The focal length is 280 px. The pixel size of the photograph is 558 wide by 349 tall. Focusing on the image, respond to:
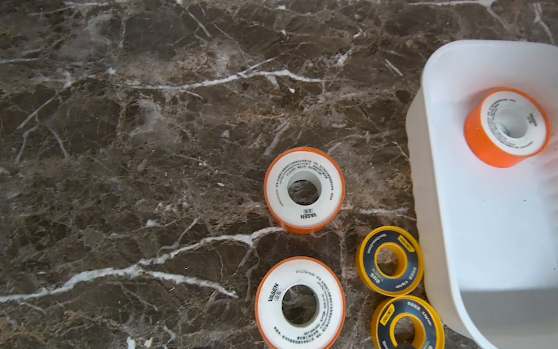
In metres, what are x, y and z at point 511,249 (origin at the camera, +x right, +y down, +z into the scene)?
(0.221, 0.066, 0.240)

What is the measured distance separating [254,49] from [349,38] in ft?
0.357

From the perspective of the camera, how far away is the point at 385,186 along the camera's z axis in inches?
10.52

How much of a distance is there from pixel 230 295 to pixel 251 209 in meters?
0.074

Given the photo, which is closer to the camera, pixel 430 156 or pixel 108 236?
pixel 430 156

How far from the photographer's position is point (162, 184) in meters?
0.273

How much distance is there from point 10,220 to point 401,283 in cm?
34.7

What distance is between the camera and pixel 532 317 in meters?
0.219

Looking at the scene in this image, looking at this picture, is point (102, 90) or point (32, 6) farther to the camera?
point (32, 6)

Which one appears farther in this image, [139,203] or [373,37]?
[373,37]

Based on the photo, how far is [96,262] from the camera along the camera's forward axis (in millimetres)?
250

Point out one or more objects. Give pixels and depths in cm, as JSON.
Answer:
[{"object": "storage box", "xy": [436, 219], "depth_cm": 19.6}, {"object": "white-faced orange spool", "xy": [299, 308], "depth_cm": 23.1}, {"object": "boxed spool", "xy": [506, 126], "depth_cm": 26.1}, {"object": "dark-faced yellow spool", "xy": [409, 329], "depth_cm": 22.1}]

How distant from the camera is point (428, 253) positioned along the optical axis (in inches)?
8.29

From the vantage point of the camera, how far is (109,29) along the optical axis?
336 millimetres

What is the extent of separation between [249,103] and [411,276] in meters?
0.221

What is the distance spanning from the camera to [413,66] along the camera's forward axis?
12.44 inches

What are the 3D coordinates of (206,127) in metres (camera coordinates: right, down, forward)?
(-0.072, -0.042, 0.293)

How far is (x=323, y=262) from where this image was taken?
0.798 ft
